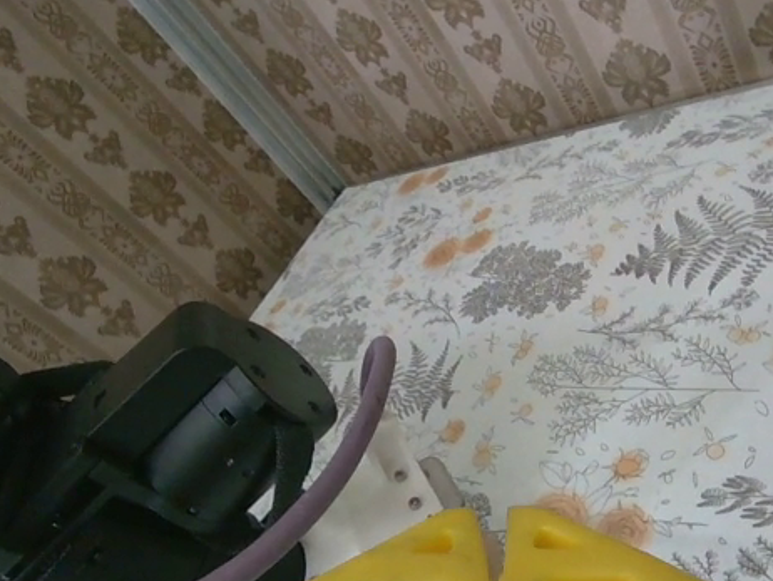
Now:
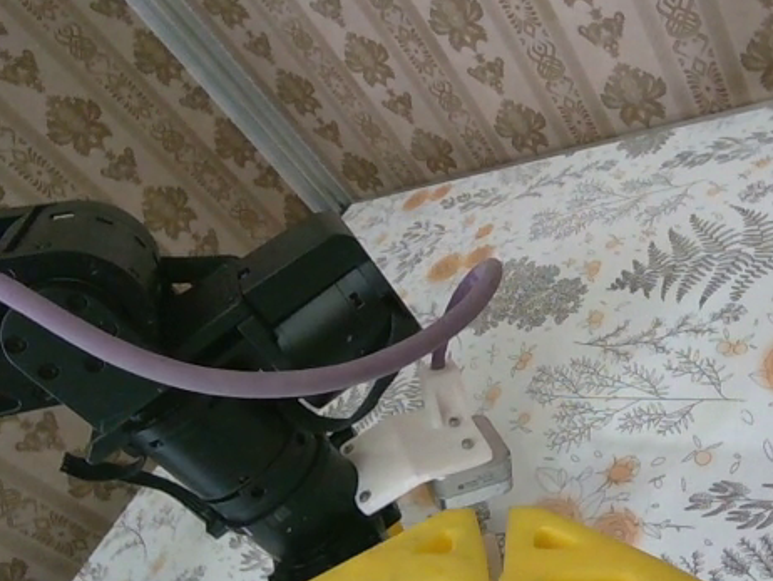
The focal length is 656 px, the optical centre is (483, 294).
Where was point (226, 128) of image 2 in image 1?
[215, 110]
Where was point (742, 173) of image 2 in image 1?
[751, 152]
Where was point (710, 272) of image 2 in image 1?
[719, 256]
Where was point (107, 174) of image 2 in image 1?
[92, 159]
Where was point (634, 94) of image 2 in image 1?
[637, 71]
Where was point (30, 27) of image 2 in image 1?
[7, 5]
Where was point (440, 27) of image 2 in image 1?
[435, 3]
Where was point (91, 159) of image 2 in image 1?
[74, 143]
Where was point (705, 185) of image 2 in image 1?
[712, 165]
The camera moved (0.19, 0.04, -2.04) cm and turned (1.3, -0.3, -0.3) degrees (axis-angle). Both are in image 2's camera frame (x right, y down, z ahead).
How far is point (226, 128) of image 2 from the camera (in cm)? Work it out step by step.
Same point in image 1: (215, 110)
Lens distortion: small
Without the rotation = (215, 110) rotated by (-1.3, 0.3, 0.3) degrees = (222, 125)
Shift in x = 222 - 226 = -4 px, too small to triangulate
Depth by eye ≈ 87.0 cm
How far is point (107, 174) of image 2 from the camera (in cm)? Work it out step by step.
Same point in image 1: (92, 159)
Lens distortion: small
Without the rotation = (92, 159) rotated by (-1.3, 0.3, 0.3) degrees = (99, 173)
Shift in x = 99 - 107 = -8 px, too small to triangulate
Depth by eye ≈ 75.4 cm
